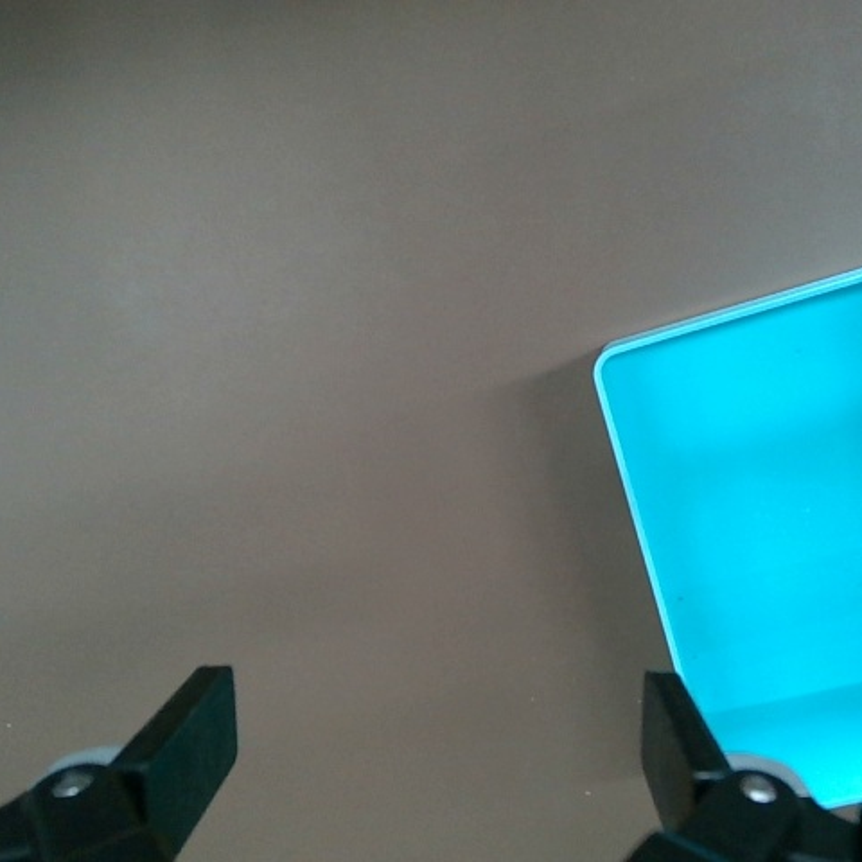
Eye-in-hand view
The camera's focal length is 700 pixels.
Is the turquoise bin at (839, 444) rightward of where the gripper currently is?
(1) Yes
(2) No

(1) Yes

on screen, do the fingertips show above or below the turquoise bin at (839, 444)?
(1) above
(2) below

(2) below

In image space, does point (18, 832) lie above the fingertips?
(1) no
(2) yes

(1) no

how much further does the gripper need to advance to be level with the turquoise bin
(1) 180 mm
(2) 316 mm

(2) 316 mm

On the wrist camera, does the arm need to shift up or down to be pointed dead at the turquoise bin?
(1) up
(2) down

(1) up

